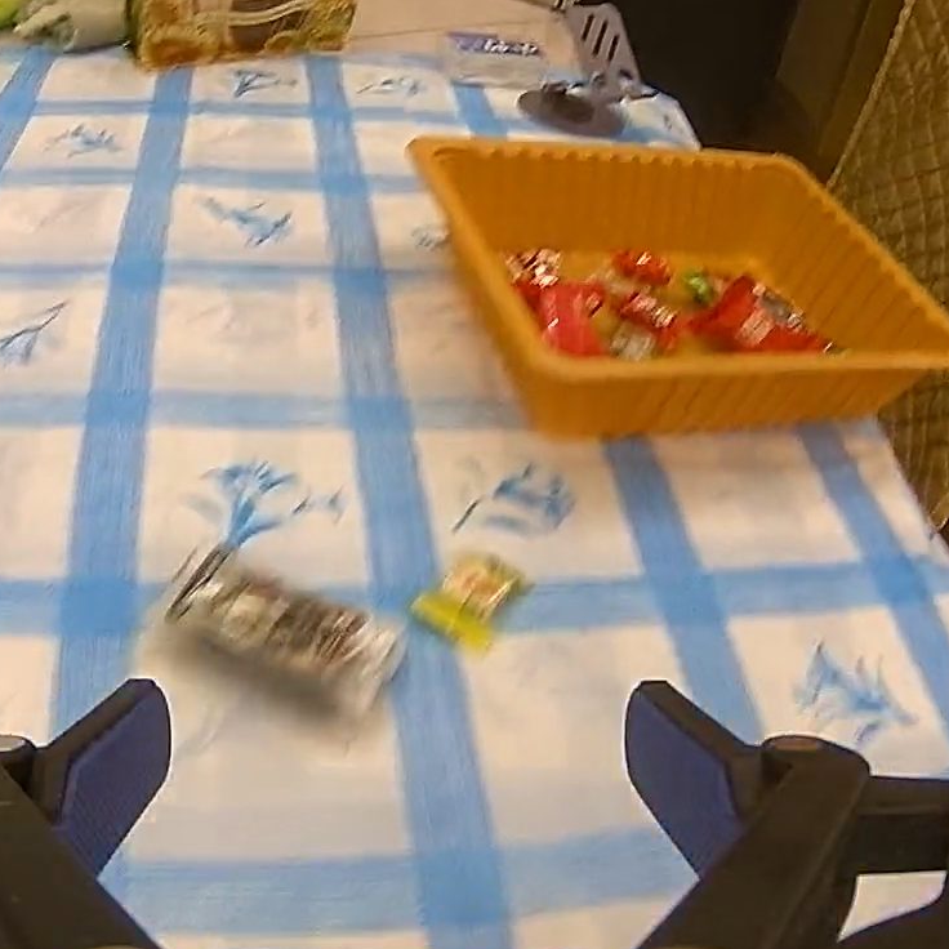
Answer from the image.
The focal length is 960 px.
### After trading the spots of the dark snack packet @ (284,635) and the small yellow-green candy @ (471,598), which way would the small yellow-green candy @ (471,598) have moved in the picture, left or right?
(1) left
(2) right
1

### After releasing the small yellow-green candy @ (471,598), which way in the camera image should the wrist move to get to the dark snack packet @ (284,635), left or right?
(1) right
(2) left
2

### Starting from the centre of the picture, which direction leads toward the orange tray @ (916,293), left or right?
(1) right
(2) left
1

